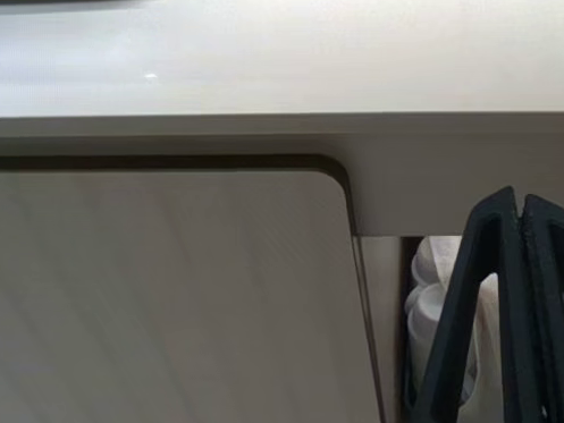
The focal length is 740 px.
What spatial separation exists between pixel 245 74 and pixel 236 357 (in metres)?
0.228

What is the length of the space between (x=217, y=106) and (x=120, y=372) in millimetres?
271

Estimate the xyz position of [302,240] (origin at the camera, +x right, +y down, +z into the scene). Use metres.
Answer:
(0.015, 0.019, 0.487)

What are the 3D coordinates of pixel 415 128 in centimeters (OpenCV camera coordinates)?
(7.7, -4.8, 42.3)

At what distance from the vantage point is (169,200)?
0.483m

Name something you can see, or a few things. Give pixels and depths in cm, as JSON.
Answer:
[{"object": "light wood-grain cabinet door", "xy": [45, 377], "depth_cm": 64.3}]

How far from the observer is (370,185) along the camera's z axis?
459 millimetres

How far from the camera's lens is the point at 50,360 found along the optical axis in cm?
62.6

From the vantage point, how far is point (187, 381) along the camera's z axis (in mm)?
620

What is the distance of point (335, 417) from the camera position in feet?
2.059

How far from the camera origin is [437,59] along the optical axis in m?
0.453

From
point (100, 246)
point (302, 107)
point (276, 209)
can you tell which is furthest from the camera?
point (100, 246)

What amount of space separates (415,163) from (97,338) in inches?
11.44

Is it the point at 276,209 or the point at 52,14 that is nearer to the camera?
the point at 276,209

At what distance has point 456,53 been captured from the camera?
17.98 inches

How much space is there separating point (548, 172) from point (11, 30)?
0.367 metres

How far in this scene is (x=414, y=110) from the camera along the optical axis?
41.6cm

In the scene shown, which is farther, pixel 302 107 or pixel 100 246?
pixel 100 246
